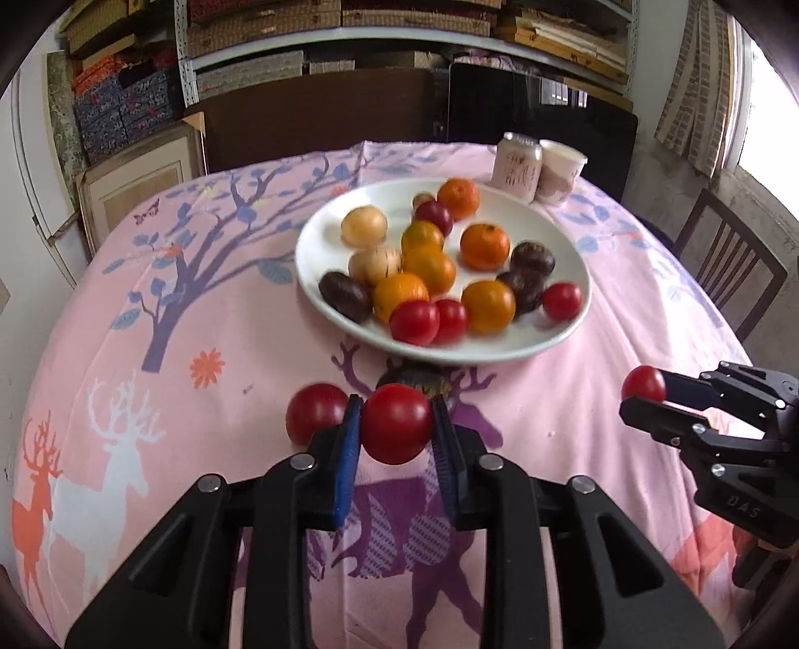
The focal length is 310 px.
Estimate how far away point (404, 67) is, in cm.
78.5
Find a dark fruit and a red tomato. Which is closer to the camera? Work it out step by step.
Dark fruit: at (350, 298), depth ≈ 19.2 cm
Red tomato: at (398, 415), depth ≈ 11.3 cm
Comparison: 11.3 < 19.2
Closer: red tomato
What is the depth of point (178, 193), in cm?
39.4
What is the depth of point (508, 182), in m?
0.352
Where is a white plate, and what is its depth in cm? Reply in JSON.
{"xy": [320, 251], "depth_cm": 25.4}
